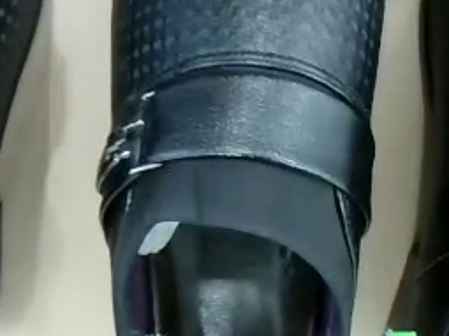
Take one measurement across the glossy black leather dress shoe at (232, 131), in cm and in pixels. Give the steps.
Real size ≈ 7.1 cm
Endpoints: (113, 122), (371, 142)
Size in pixels = √((371 − 113)² + (142 − 122)²) = 259 px
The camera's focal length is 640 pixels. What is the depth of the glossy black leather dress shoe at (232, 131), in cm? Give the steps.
Distance = focal length × real size / size in pixels = 640 × 7.1 / 259 = 17.5 cm
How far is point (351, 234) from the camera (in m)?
0.164
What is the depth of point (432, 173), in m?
0.225
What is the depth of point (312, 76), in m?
0.161
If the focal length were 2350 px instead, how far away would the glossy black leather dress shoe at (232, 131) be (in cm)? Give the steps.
Distance = focal length × real size / size in pixels = 2350 × 7.1 / 259 = 64.4 cm
